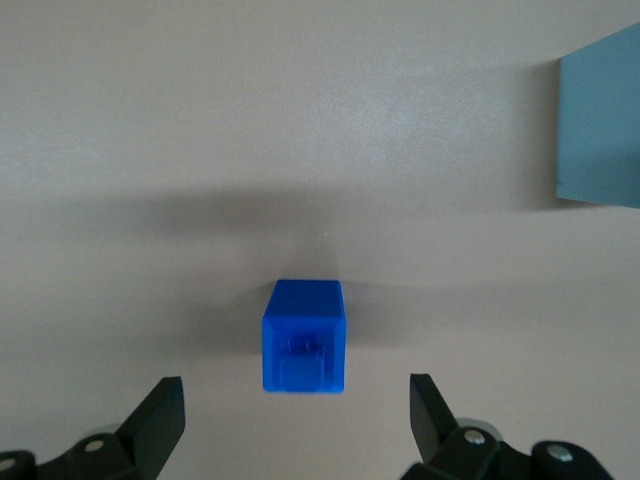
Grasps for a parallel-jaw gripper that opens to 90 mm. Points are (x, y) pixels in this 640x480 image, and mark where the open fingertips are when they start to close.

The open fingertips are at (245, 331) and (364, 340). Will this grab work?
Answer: Yes

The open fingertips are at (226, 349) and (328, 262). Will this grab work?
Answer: No

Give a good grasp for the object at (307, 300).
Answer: [[248, 335], [362, 339]]

